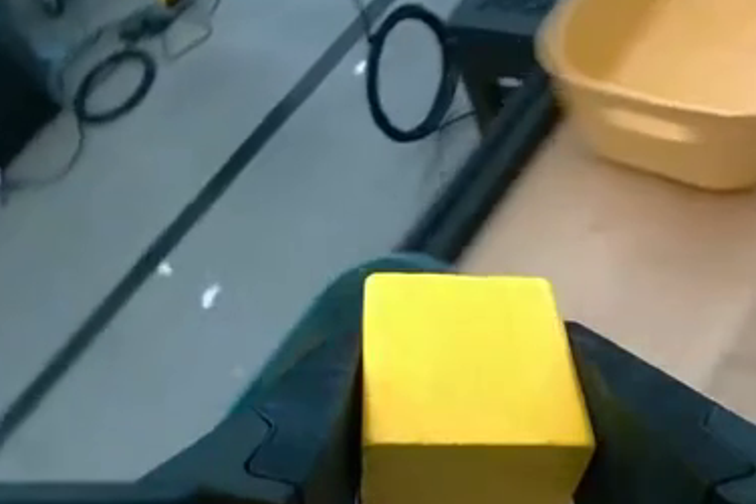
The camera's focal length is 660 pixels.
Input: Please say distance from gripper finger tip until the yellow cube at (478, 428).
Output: about 2.5 cm
